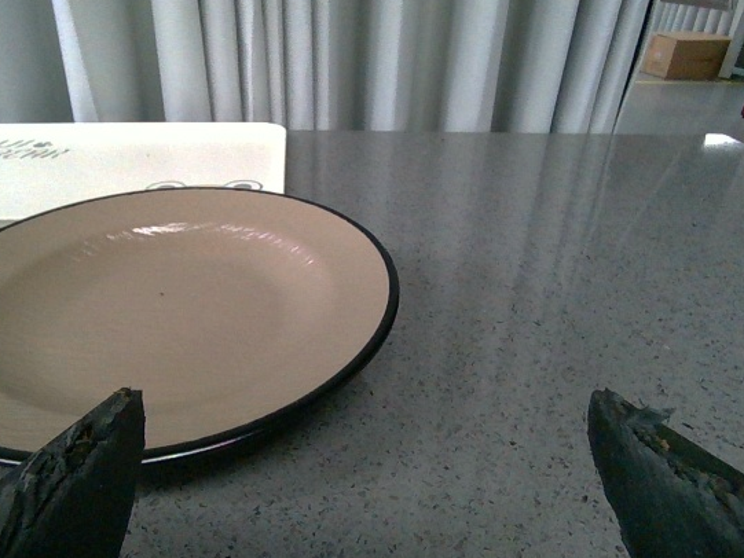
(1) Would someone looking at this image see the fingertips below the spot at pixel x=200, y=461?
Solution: no
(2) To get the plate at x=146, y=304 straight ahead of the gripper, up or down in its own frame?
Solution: down
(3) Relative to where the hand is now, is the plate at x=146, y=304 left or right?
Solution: left
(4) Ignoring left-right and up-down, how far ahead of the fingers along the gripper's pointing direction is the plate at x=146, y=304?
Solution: 17.7 centimetres
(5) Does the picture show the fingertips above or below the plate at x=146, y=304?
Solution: below
